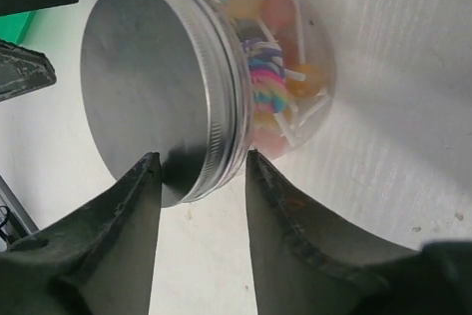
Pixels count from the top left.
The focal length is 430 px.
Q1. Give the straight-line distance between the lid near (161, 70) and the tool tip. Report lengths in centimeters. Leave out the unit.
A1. 3.4

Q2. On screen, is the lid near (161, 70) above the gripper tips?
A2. yes

